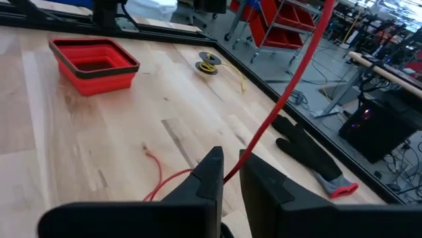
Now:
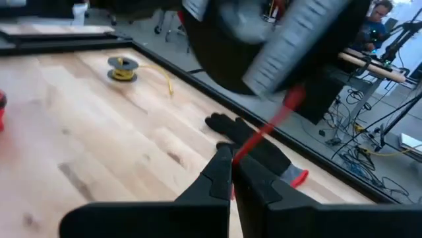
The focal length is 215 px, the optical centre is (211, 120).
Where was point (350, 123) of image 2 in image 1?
[417, 173]
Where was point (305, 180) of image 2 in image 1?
[353, 192]
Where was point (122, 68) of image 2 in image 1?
[208, 62]
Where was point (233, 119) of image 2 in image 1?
[293, 124]
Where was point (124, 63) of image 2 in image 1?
[210, 58]
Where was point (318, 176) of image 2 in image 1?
[366, 194]
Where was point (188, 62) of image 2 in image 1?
hidden
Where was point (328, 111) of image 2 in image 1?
[391, 153]
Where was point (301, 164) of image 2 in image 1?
[351, 179]
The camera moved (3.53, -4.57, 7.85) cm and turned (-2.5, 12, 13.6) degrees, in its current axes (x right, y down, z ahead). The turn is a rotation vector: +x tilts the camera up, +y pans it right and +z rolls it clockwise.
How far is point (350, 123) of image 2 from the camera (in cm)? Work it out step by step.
Match in image 1: (417, 173)
Lens distortion: small
With the camera's turn undone = (417, 173) rotated by (2.5, -12, -13.6) degrees = (348, 119)
Shift in y = 119 − 123 = -4 px, too small to triangulate
Depth ≈ 243.2 cm
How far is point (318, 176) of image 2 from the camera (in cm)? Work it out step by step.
Match in image 1: (366, 194)
Lens distortion: small
With the camera's turn undone = (366, 194) rotated by (2.5, -12, -13.6) degrees = (315, 147)
Shift in y = 147 − 176 = -29 px
Pixels from centre = 147 − 120 = 27 px
Depth = (focal length × move down − pixels from centre × move ahead) ÷ shift = (215 × (-4.57) − 27 × 7.85) ÷ (-29) = (-982.55 − 211.95) ÷ (-29) = -1194.5 ÷ (-29) = 41.2 cm
